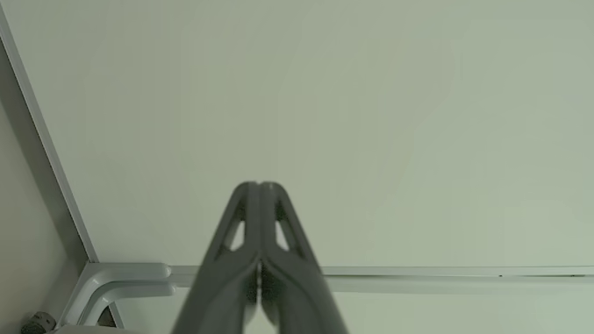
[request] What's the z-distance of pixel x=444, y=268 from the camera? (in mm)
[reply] 900 mm.
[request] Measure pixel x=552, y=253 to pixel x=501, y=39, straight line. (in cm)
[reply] 46.9 cm.
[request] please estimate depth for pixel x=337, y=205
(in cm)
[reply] 79.9 cm.
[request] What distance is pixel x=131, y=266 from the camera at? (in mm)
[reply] 883 mm.
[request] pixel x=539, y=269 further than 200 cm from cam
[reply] No.
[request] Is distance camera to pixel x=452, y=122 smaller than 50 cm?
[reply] No.
